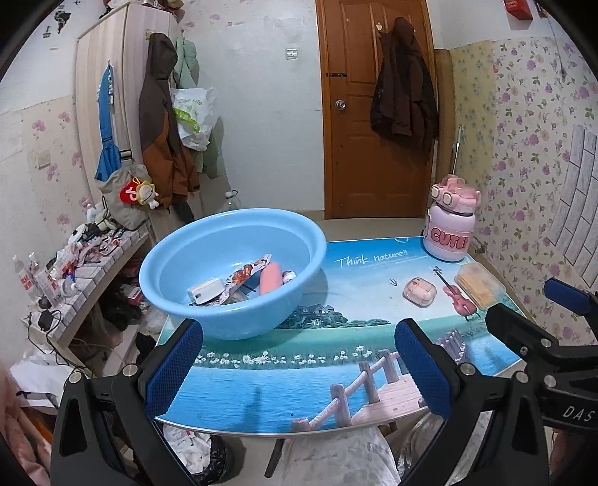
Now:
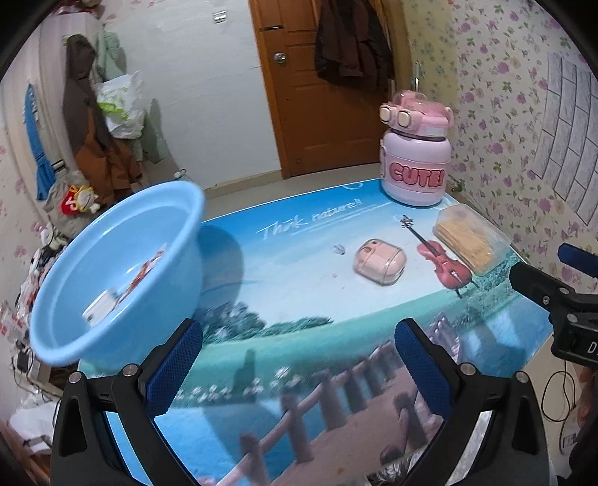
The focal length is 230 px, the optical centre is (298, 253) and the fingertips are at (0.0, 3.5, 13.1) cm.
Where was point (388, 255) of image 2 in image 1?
[426, 288]
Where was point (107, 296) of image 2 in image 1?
[218, 283]
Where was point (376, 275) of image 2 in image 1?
[418, 300]
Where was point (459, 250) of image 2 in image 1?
[470, 292]
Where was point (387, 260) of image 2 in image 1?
[425, 291]
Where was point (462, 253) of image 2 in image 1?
[472, 294]
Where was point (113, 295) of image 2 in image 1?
[222, 283]
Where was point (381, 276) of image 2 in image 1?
[421, 300]
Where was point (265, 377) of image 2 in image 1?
[348, 350]
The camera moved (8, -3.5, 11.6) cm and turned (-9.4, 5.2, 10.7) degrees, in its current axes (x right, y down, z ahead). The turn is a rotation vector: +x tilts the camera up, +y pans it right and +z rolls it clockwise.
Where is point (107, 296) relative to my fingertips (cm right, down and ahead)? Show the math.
Same point in image 1: (218, 283)
Lens distortion: too large to triangulate
Estimated depth ≈ 19.0 cm
Right of the camera ≈ -21.5 cm
Down from the camera ≈ 4.9 cm
From the fingertips = (right, down, depth) − fingertips = (-21.5, 4.9, 19.0) − (0.0, 3.5, 13.1) = (-21.5, 1.4, 5.9) cm
Would closing now pinch that exact spot? no
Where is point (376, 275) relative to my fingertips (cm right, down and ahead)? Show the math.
Same point in image 1: (418, 300)
Lens distortion: too large to triangulate
Estimated depth ≈ 20.5 cm
Right of the camera ≈ 7.3 cm
Down from the camera ≈ 2.0 cm
From the fingertips = (right, down, depth) − fingertips = (7.3, 2.0, 20.5) − (0.0, 3.5, 13.1) = (7.3, -1.5, 7.4) cm
Would closing now pinch that exact spot? no
